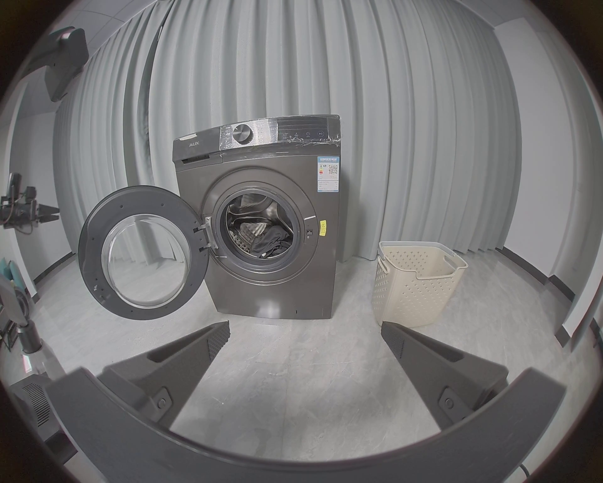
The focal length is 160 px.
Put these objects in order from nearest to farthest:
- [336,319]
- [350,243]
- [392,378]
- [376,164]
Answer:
[392,378]
[336,319]
[376,164]
[350,243]

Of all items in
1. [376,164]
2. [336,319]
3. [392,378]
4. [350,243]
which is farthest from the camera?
[350,243]

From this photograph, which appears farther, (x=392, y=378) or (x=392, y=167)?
(x=392, y=167)

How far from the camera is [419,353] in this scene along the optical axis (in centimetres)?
6.0

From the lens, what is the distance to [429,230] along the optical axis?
113.0cm

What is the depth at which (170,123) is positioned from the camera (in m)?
0.79

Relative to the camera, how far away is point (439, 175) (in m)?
0.95

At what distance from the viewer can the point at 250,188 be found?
509mm

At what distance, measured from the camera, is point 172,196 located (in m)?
0.43

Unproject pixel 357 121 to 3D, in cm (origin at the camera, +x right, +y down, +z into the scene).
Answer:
(35.0, -74.7, 84.7)

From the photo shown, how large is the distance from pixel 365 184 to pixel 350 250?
493 millimetres

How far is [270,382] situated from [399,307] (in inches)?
23.30

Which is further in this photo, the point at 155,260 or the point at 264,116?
the point at 155,260

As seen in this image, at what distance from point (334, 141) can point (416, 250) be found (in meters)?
0.67

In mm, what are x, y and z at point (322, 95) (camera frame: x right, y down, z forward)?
(121, -870, 768)

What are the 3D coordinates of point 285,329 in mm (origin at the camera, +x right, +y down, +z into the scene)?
(-78, 415, 709)

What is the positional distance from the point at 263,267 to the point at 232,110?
100.6 centimetres

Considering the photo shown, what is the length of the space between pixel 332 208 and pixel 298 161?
184mm

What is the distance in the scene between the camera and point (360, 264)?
119.9 centimetres

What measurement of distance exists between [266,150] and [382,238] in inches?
41.59

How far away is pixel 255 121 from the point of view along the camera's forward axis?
1.369 feet

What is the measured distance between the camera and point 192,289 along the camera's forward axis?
1.773 feet

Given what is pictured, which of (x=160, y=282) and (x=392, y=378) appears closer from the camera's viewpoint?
(x=392, y=378)
